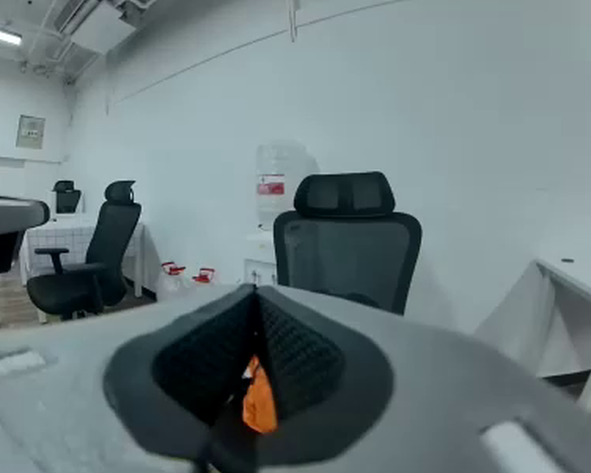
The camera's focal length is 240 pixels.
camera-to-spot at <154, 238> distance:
1.94m
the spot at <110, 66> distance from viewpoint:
2.03m
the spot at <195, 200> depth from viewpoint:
1.68m
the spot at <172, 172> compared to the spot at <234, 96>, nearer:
the spot at <234, 96>
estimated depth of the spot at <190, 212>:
1.72m
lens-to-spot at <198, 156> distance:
1.61m
